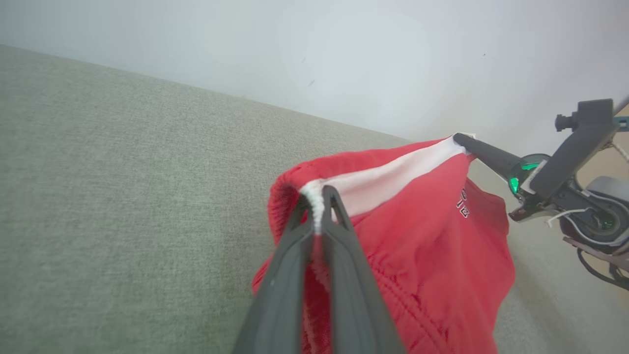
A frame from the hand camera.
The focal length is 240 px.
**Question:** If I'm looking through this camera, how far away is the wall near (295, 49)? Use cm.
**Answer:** 42.3 cm.

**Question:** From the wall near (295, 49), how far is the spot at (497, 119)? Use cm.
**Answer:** About 66.2 cm.

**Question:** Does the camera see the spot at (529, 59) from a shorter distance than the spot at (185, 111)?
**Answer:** No

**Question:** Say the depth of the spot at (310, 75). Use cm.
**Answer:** 46.3 cm or so.

